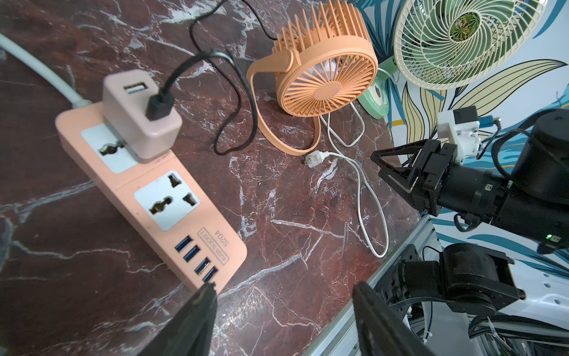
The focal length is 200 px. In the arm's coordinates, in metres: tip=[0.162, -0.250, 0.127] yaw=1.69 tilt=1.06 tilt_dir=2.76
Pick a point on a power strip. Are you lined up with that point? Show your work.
Power strip: at (155, 193)
Where the gripper would land if lowered straight down: (196, 280)
Offset right in the picture ~ -0.051 m
Offset up in the picture ~ 0.057 m
Picture right, in the arm's axes = (cos(yaw), sin(yaw)) = (cos(1.69), sin(1.69)) = (-0.119, 0.993)
Picture up, in the arm's axes = (-sin(yaw), cos(yaw)) = (-0.993, -0.119)
Move = offset right * picture right + offset up * picture up = -0.051 * (-0.119, 0.993) + 0.057 * (-0.993, -0.119) = (-0.051, -0.057) m
Target = tip + move = (0.162, -0.250) + (-0.051, -0.057) = (0.111, -0.307) m
Distance to move = sqrt((-0.051)**2 + (-0.057)**2) = 0.076 m
Lined up (within 0.02 m)? 0.076 >= 0.02, so no
